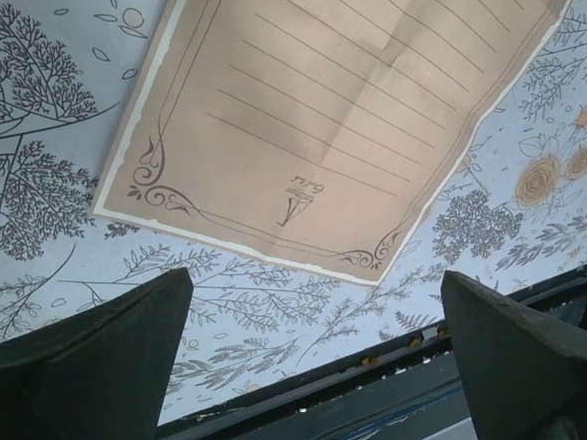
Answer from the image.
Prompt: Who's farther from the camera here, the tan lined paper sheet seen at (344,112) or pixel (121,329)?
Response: Probably the tan lined paper sheet seen at (344,112).

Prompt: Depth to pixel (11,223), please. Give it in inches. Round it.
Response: Close to 8 inches.

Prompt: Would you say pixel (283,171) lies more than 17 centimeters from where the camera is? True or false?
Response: True.

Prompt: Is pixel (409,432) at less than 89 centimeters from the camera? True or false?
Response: True.

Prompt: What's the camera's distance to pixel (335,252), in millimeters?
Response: I'd estimate 267 millimeters.

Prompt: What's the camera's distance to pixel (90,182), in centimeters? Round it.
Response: 20 centimeters or so.

